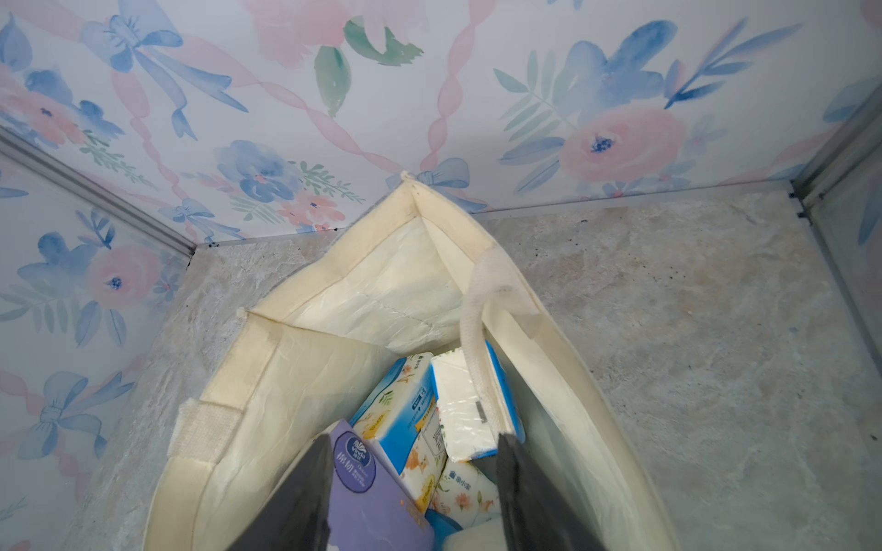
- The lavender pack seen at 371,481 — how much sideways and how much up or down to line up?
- Left by 4.4 centimeters, down by 17.6 centimeters.
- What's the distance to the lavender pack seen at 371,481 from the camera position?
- 26.3 centimeters.
